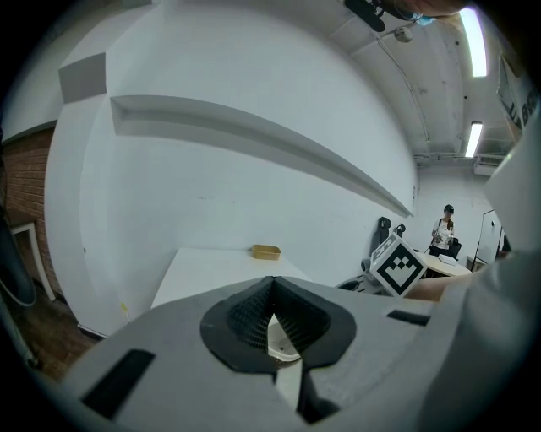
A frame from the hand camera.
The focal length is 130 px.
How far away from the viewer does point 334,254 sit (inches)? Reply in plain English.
Point 334,254 appears at a camera distance of 46 in.

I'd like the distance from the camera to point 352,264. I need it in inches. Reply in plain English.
The camera sees point 352,264 at a depth of 54 in.

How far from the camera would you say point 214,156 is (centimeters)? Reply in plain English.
The z-distance from the camera to point 214,156 is 62 cm.

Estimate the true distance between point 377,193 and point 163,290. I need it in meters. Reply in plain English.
In the real scene, point 377,193 and point 163,290 are separated by 2.17 m, point to point.

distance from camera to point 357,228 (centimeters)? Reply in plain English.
The range from the camera to point 357,228 is 129 cm.

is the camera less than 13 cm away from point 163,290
nope

